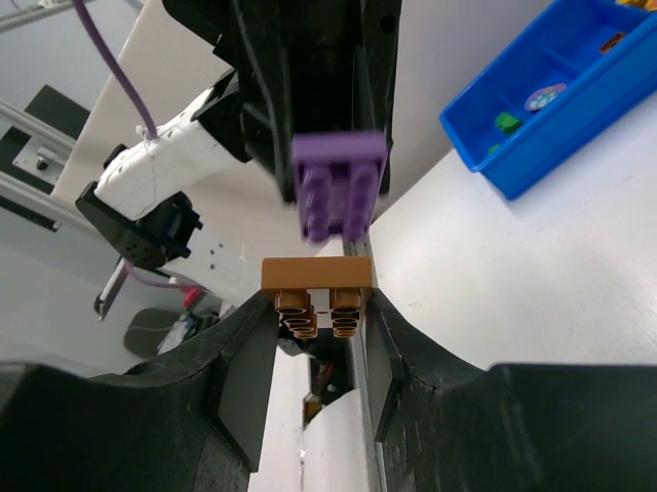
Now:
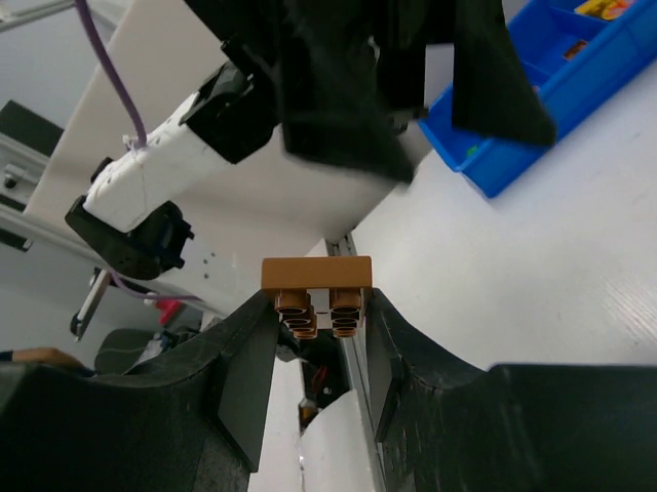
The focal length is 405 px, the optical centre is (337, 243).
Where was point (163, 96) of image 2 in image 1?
[184, 85]
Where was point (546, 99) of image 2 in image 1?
[573, 98]
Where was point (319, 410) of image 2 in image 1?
[323, 406]
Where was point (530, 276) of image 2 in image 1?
[544, 285]
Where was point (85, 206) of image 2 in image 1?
[96, 192]
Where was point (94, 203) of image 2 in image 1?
[105, 190]
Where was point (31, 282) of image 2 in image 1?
[67, 259]
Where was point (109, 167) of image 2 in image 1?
[121, 155]
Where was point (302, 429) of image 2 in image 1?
[305, 424]
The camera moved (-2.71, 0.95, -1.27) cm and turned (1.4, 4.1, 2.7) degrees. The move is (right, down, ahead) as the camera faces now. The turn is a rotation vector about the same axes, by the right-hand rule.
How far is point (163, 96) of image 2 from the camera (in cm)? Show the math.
Match in image 1: (184, 85)
Lens distortion: small
With the camera's turn undone = (184, 85) rotated by (-1.4, -4.1, -2.7) degrees = (144, 100)
Shift in x = 144 - 163 = -19 px
Pixels from centre = 144 - 337 = -193 px
Depth = (focal length * move right - pixels from centre * move ahead) / shift = (405 * (-2.71) - (-193) * (-1.27)) / (-19) = (-1097.55 - 245.11) / (-19) = -1342.66 / (-19) = 70.7 cm
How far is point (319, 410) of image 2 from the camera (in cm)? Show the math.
Match in image 1: (323, 406)
Lens distortion: small
With the camera's turn undone = (323, 406) rotated by (-1.4, -4.1, -2.7) degrees = (302, 420)
Shift in x = 302 - 319 = -17 px
Pixels from centre = 302 - 337 = -35 px
Depth = (focal length * move right - pixels from centre * move ahead) / shift = (405 * (-2.71) - (-35) * (-1.27)) / (-17) = (-1097.55 - 44.45) / (-17) = -1142 / (-17) = 67.2 cm
